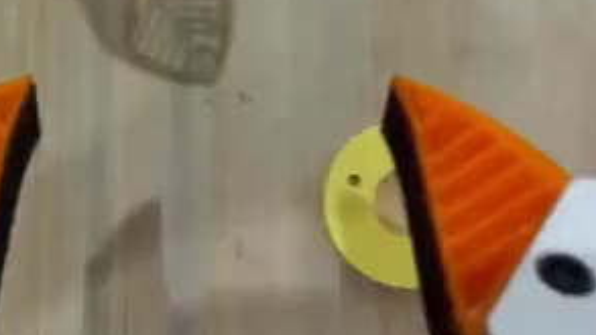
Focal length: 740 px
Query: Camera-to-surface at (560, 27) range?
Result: Approximately 44.5 centimetres.
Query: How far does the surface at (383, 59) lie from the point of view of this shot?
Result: Approximately 43.5 centimetres.
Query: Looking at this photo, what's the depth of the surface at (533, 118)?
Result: Approximately 43.9 centimetres.
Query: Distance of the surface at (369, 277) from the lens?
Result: Approximately 40.8 centimetres.
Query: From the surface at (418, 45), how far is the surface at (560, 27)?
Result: Approximately 8.1 centimetres.
